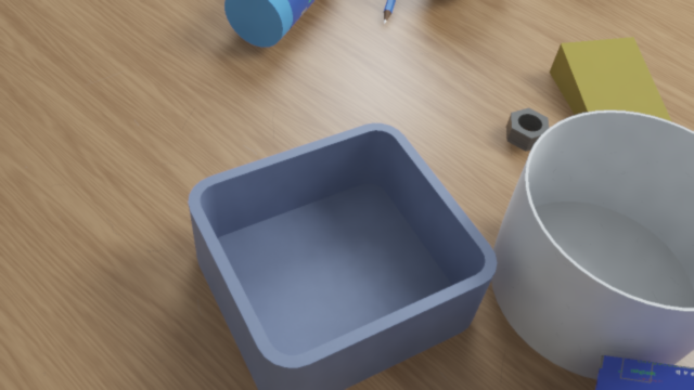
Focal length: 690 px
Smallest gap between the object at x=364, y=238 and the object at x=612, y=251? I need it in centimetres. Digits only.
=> 1.3
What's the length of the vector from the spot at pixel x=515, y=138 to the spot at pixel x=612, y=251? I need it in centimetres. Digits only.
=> 10.0
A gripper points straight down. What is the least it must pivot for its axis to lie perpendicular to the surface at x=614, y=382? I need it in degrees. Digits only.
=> 27
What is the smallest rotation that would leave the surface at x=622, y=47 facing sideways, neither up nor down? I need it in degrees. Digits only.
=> 77
